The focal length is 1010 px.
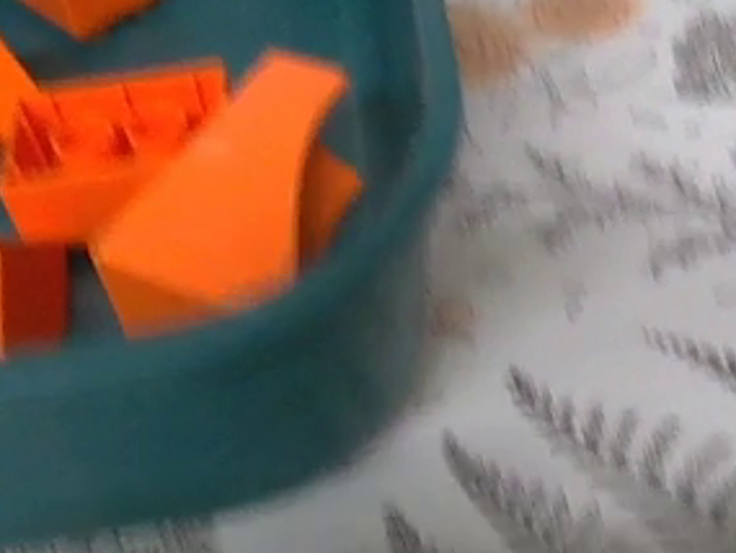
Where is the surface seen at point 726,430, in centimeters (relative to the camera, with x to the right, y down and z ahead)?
(6.7, 2.9, 18.5)

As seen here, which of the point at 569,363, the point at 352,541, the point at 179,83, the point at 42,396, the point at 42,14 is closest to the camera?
the point at 42,396

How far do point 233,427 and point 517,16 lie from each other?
0.560 ft

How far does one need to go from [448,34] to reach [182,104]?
3.47 inches

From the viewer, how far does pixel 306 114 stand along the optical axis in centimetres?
20.5

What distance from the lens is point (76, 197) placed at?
0.707ft

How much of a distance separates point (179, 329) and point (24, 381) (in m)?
0.020

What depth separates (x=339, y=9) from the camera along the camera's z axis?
281mm

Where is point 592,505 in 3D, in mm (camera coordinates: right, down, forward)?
(40, 41, 178)

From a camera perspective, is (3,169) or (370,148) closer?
(3,169)

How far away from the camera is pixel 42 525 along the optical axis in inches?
6.71

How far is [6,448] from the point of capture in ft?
0.470

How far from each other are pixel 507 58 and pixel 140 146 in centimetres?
10.2

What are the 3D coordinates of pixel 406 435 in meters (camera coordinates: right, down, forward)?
(0.008, 0.030, 0.192)

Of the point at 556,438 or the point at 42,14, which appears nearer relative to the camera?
the point at 556,438

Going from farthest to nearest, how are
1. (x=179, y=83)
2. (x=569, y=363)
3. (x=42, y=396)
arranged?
(x=179, y=83) > (x=569, y=363) > (x=42, y=396)

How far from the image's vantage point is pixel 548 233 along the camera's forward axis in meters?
0.223

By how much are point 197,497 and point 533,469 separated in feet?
0.197

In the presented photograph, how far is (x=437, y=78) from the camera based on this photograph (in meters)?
0.157

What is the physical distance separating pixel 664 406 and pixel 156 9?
187mm

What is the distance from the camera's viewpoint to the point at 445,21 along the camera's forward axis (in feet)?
0.544

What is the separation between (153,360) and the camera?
0.421ft

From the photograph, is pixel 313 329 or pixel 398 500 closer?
pixel 313 329
